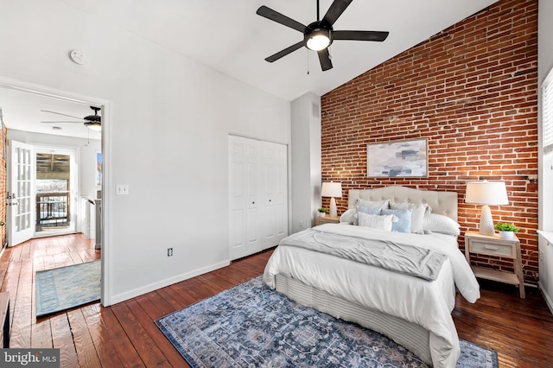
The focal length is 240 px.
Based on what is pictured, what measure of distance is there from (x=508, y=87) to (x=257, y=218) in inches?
156

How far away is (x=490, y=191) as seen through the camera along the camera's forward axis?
279 cm

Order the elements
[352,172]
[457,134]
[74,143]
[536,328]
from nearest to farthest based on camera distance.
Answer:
[536,328] < [457,134] < [352,172] < [74,143]

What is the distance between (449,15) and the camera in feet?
10.6

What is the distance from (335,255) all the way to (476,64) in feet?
10.8

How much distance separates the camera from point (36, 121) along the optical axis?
444cm

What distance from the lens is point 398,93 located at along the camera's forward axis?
3924 mm

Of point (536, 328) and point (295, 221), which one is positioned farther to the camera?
point (295, 221)

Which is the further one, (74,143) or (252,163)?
(74,143)

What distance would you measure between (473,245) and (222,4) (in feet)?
13.0

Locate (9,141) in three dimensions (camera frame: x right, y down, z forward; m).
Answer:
(-5.16, -0.83, 4.64)

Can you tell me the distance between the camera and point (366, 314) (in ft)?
6.84

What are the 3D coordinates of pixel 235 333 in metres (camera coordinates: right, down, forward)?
(-0.35, 1.28, 2.06)

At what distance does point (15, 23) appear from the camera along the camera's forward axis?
204 centimetres

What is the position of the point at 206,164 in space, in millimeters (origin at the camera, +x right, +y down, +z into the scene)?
(-995, -278, 3432)

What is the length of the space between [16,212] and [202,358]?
5.43m

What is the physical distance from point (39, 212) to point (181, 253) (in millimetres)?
6112

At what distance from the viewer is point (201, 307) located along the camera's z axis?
2.48 m

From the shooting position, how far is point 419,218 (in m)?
3.17

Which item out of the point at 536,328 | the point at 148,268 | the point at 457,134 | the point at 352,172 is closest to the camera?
the point at 536,328

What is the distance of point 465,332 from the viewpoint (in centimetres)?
209

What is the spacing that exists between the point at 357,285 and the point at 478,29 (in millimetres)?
3757

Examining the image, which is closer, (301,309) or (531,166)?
(301,309)
